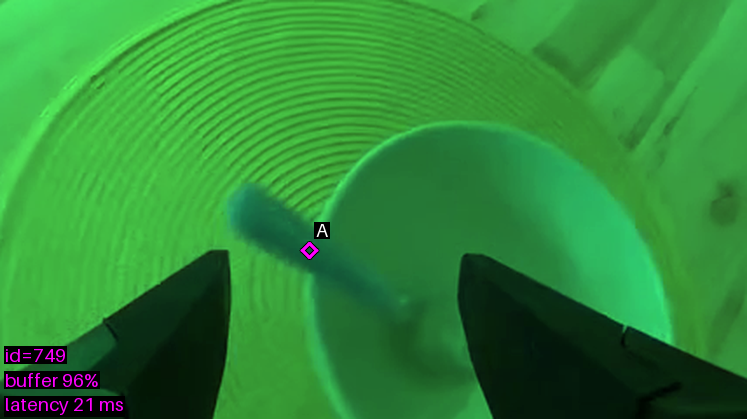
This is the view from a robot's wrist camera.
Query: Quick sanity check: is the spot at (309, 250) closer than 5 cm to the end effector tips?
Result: no
